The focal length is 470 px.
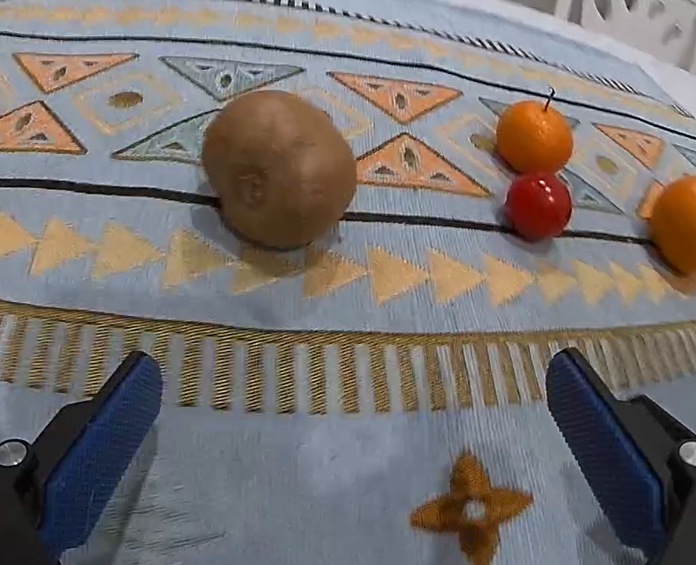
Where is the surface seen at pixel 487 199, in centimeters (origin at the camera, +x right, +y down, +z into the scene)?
(7.2, -4.1, 23.4)

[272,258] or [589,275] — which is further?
[589,275]

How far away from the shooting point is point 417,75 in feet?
0.923

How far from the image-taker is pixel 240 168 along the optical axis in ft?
0.517

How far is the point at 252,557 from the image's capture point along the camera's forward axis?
12.2 centimetres

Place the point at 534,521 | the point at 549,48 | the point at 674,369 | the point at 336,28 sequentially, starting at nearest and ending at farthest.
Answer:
the point at 534,521 < the point at 674,369 < the point at 336,28 < the point at 549,48

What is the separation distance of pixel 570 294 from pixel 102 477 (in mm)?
205

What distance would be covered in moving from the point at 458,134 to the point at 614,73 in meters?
0.303

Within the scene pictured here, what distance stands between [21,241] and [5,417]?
0.237ft

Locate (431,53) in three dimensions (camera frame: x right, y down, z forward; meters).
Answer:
(0.059, -0.158, 0.301)

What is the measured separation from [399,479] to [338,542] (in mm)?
30

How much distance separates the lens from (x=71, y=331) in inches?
5.65

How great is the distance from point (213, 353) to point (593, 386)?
0.382ft

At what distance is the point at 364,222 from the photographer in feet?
0.676

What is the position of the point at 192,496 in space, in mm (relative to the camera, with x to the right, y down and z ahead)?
(-46, 65, 127)

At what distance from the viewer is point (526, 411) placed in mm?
170

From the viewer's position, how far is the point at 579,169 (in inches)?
10.78

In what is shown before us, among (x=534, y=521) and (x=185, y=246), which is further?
(x=185, y=246)

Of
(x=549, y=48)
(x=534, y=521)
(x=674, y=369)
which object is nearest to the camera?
(x=534, y=521)

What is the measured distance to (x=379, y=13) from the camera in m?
0.346

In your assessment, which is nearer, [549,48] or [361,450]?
[361,450]

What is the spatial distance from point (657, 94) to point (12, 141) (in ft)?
1.924

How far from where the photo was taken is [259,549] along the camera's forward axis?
12.4 cm
